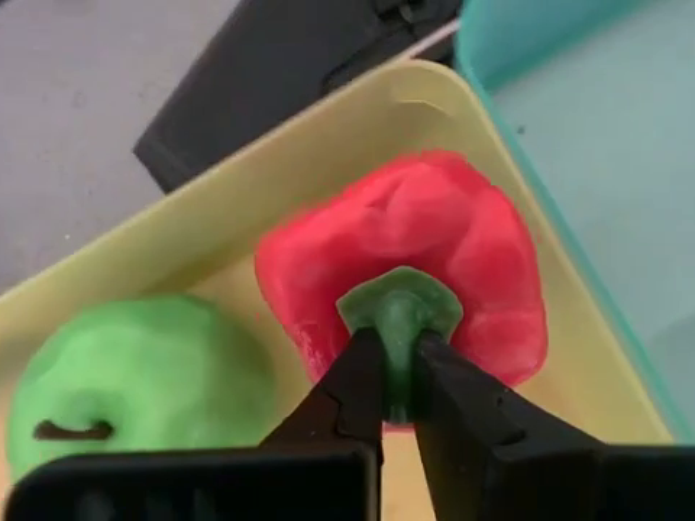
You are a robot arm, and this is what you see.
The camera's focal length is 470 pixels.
distance camera to the green apple located at <136, 382> ... 11.7 centimetres
camera depth of the red bell pepper located at <410, 268> ... 10.0 centimetres
3D dist pixel <144, 342> to the red bell pepper located at <410, 268> ... 7.1 centimetres
pixel <55, 322> depth value ... 13.6 centimetres
pixel <144, 342> z-depth ... 12.0 centimetres
